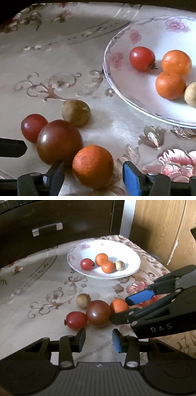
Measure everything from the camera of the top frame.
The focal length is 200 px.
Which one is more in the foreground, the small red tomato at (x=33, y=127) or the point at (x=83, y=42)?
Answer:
small red tomato at (x=33, y=127)
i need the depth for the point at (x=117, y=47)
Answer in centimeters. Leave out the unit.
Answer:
23.9
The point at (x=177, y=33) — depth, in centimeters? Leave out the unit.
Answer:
25.8
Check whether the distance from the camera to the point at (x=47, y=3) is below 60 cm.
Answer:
yes
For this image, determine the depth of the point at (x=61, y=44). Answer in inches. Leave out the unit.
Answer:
12.2
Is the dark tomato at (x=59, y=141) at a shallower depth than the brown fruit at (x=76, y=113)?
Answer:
yes
